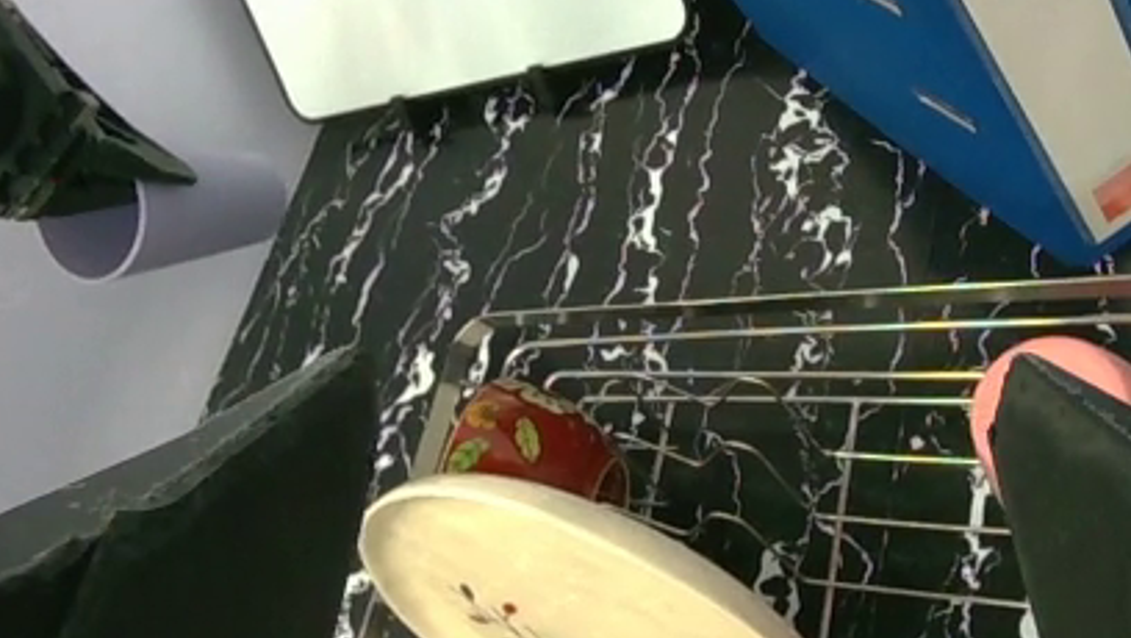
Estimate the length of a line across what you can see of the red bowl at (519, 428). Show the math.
Actual size ≈ 7.5 cm
Opposite edges: (458, 421), (616, 452)
Apparent size = √((616 − 458)² + (452 − 421)²) = 161 px
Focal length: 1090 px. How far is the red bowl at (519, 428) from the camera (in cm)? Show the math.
Distance from the camera = focal length × actual size / apparent size = 1090 × 7.5 / 161 = 50.8 cm
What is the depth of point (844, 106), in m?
0.645
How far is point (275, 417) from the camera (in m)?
0.118
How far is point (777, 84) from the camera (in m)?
0.685
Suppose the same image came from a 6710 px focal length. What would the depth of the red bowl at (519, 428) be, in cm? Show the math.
Distance from the camera = focal length × actual size / apparent size = 6710 × 7.5 / 161 = 312.6 cm
